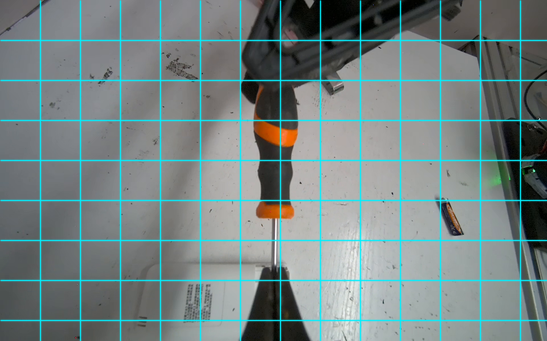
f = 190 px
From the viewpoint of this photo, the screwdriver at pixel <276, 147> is 0.099 meters away.
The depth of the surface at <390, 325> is 0.191 meters.
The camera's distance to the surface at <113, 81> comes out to 0.246 meters.
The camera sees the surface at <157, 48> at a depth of 0.275 meters.
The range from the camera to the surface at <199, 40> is 0.293 meters.
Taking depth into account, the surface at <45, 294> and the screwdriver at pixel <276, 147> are 0.232 meters apart.
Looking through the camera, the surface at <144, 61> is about 0.264 meters away.
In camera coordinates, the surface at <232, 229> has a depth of 0.201 meters.
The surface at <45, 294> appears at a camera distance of 0.162 meters.
